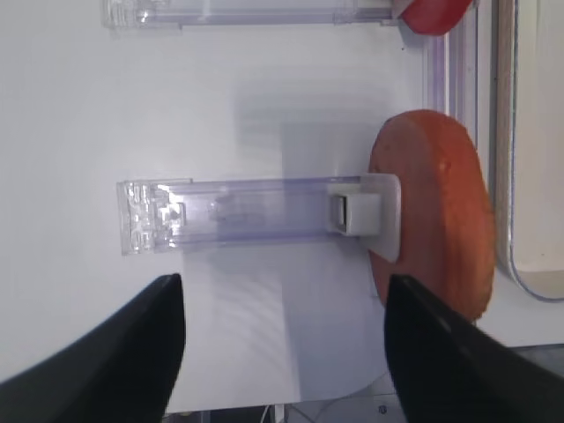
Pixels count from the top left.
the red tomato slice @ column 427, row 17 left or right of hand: right
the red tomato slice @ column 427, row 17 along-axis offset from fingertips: 0.102 m
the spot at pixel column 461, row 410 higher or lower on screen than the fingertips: lower
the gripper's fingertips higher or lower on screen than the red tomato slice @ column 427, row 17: lower
